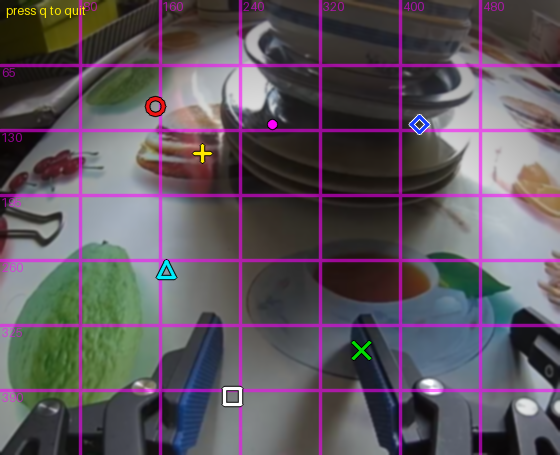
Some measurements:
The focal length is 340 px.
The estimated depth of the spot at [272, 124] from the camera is 15.9 cm.
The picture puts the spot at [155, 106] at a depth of 23.8 cm.
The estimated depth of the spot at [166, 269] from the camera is 14.6 cm.
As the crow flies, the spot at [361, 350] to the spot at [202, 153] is 14.7 cm.
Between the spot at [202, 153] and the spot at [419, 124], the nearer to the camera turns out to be the spot at [419, 124].
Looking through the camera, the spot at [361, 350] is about 10.3 cm away.
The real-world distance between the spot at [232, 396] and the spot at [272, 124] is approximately 12.2 cm.
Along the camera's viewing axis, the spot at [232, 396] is 11.1 cm out.
